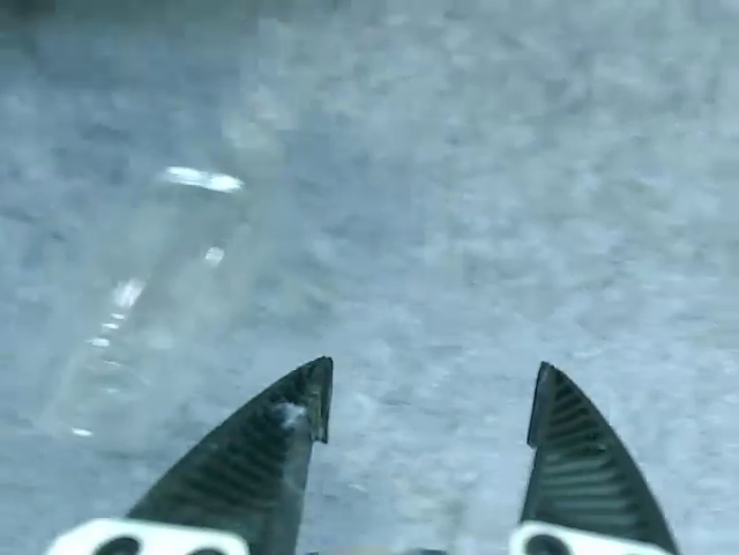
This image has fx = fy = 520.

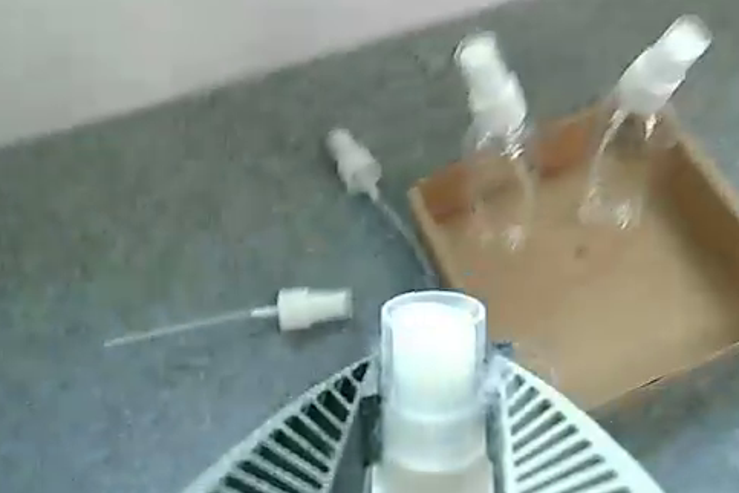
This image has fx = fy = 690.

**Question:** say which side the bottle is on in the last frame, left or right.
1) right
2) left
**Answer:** 1

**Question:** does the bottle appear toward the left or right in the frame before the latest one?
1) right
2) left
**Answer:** 2

